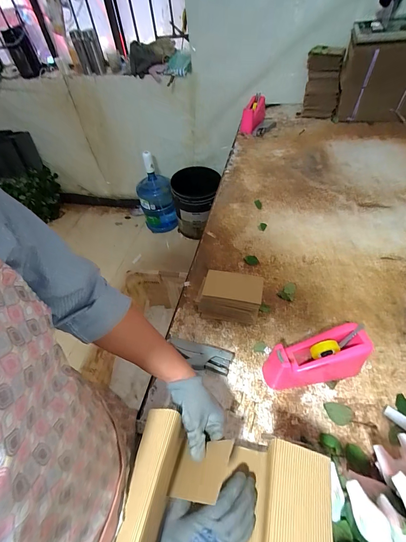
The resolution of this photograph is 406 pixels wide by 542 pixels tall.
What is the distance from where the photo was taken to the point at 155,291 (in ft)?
4.956

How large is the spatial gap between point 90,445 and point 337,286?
0.662m

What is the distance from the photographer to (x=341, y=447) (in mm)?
510

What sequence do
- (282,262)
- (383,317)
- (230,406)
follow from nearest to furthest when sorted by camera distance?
1. (230,406)
2. (383,317)
3. (282,262)

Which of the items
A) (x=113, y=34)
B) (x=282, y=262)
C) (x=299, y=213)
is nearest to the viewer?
(x=282, y=262)

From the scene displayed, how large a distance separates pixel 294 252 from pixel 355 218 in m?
0.263

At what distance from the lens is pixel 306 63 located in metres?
1.270

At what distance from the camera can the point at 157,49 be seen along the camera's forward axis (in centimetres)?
129.6

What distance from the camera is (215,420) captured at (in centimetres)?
45.1

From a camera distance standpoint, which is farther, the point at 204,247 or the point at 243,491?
the point at 204,247

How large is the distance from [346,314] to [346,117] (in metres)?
1.049

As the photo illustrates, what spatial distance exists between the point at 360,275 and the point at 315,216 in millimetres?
262

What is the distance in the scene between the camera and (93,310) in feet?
1.376

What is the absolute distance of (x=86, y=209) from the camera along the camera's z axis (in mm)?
2231

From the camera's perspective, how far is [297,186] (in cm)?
102.3

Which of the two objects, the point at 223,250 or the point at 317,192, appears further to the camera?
the point at 317,192

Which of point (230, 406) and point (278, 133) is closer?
point (230, 406)

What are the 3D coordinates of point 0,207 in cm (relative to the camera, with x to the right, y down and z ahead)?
(-18.3, -5.7, 25.0)

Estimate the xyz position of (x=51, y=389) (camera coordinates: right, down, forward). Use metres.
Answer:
(-0.152, 0.119, 0.281)

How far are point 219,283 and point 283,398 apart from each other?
28.1 centimetres

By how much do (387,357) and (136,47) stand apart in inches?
65.40

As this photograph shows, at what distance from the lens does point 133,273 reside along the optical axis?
142.6cm

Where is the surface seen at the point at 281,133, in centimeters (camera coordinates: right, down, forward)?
(35.0, -61.7, 124.6)
